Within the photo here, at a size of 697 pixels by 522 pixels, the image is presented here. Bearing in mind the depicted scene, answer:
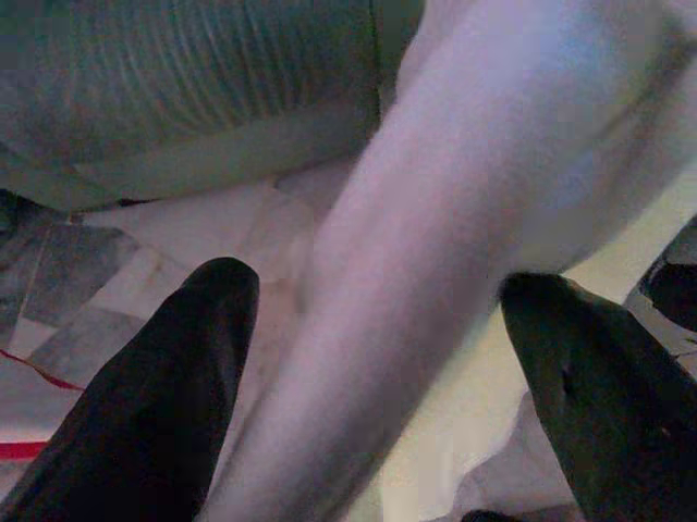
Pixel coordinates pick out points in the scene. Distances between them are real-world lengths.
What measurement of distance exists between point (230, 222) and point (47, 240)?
393 mm

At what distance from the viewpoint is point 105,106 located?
1.754ft

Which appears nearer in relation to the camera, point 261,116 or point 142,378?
point 142,378

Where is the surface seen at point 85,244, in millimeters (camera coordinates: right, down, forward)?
(-534, -38, 884)

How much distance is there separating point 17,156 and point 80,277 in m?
0.292

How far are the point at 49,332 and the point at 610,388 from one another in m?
0.985

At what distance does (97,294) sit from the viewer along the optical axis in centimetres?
84.2

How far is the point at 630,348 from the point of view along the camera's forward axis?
0.064m

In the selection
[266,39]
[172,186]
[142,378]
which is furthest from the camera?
[172,186]

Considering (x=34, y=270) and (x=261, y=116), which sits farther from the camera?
(x=34, y=270)

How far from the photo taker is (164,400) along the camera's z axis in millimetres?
58

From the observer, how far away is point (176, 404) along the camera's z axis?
0.060 meters

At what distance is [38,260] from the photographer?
0.885 metres

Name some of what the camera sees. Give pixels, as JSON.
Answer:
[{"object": "white garment", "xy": [436, 273]}]

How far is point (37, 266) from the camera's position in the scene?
0.880 metres

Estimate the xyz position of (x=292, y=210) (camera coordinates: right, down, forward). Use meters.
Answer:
(-0.110, -0.101, 0.847)

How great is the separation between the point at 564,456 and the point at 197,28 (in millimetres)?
561

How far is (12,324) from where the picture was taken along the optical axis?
84.4cm
